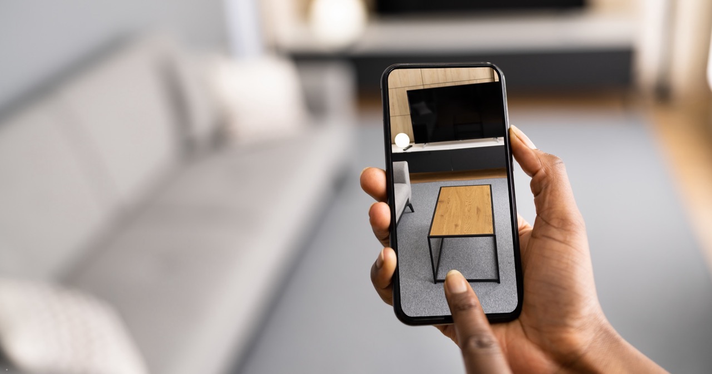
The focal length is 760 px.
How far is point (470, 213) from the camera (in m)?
0.425
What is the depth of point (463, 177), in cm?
42.1
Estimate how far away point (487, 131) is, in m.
0.426
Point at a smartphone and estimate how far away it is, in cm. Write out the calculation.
Position in the image: (449, 188)
Edge pixels: (440, 65), (451, 321)
Size in pixels = sqrt((451 - 440)^2 + (321 - 65)^2) = 256 px
Real size: about 14.4 cm
Depth = focal length * real size / size in pixels = 760 * 14.4 / 256 = 42.8 cm
